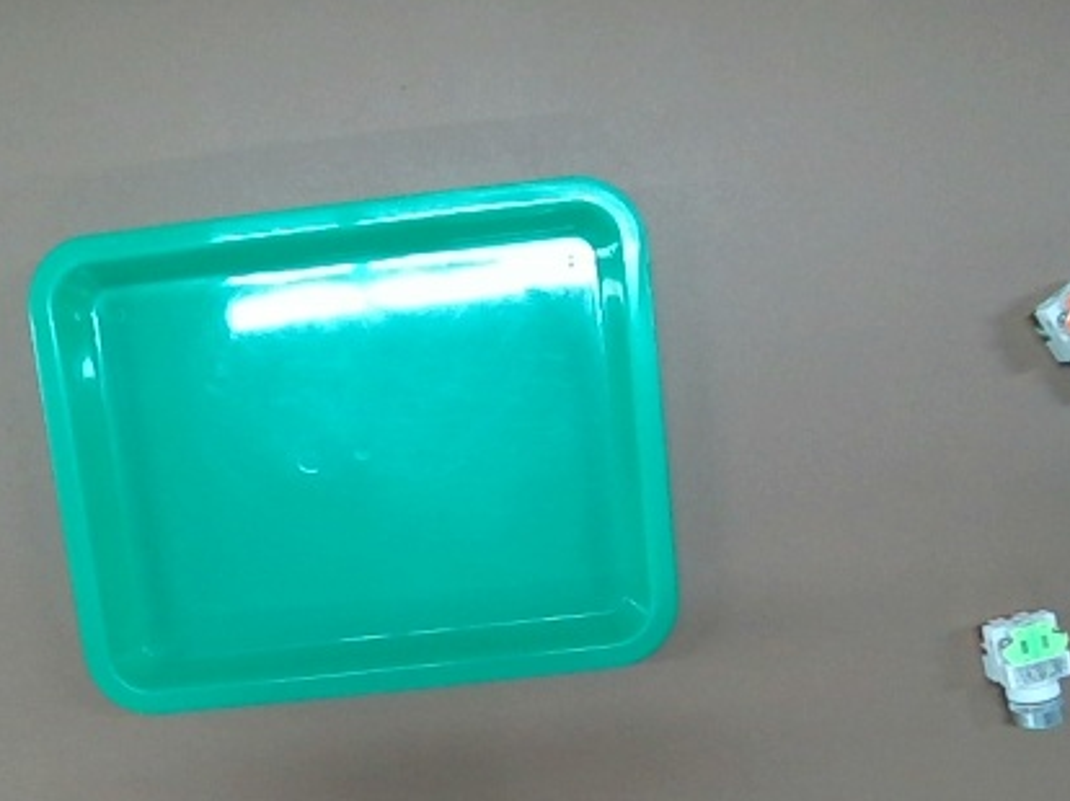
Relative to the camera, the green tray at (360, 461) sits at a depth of 57.2 centimeters.
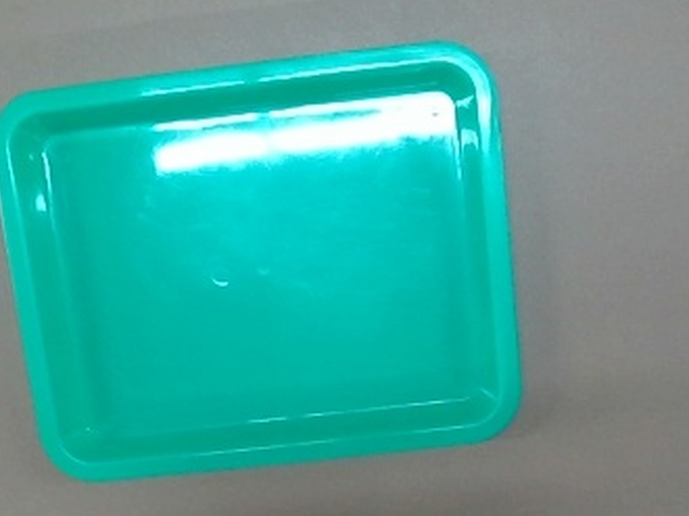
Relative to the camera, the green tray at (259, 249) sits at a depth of 56.3 centimeters.
